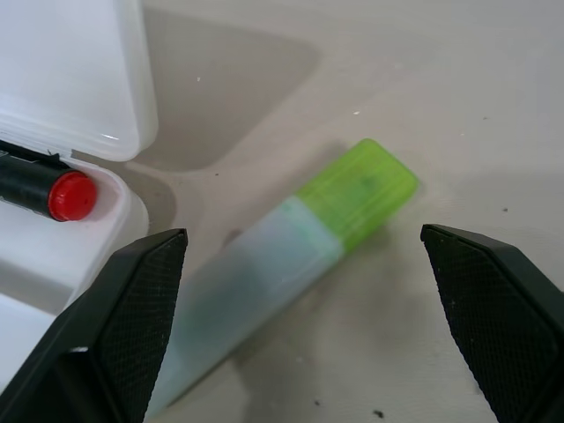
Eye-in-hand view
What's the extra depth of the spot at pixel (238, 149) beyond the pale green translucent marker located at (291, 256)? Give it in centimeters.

3.6

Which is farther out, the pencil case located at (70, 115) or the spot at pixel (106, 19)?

pencil case located at (70, 115)

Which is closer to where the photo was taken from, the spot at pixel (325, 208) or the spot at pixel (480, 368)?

spot at pixel (480, 368)

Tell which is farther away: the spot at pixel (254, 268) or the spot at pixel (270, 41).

spot at pixel (270, 41)

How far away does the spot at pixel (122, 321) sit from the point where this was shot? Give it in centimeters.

6.2

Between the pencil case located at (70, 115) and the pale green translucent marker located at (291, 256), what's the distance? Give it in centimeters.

9.2

